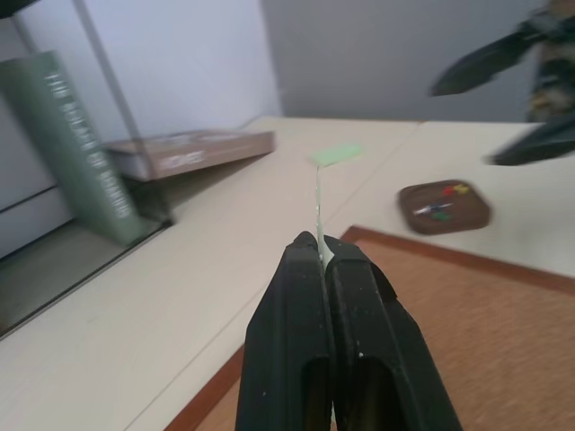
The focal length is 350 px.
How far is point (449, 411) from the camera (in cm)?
5.3
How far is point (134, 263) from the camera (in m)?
0.45
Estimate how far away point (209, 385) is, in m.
0.26
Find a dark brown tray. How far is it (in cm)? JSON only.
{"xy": [467, 216], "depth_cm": 37.8}
